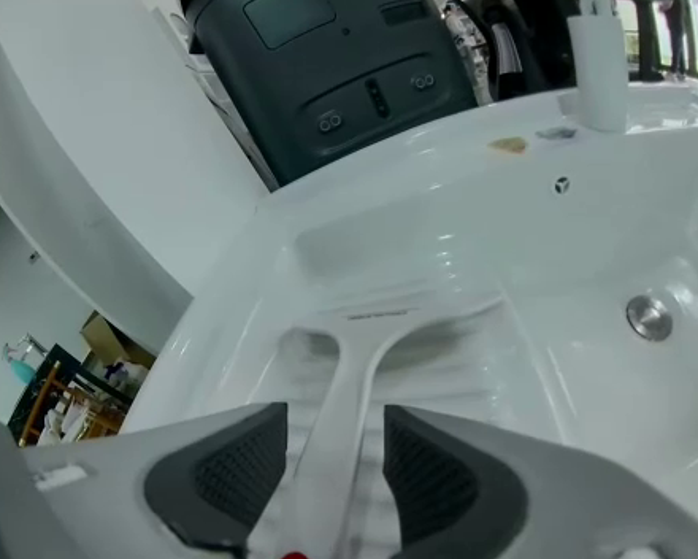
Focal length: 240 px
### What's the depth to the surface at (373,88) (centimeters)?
42.7 centimeters.

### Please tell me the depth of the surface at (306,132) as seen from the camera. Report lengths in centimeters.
46.8 centimeters.

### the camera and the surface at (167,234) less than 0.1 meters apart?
No.

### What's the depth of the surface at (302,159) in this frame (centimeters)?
50.5 centimeters.

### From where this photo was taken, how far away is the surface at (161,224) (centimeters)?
18.2 centimeters.

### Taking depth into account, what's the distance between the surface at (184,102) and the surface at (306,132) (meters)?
0.286 meters.

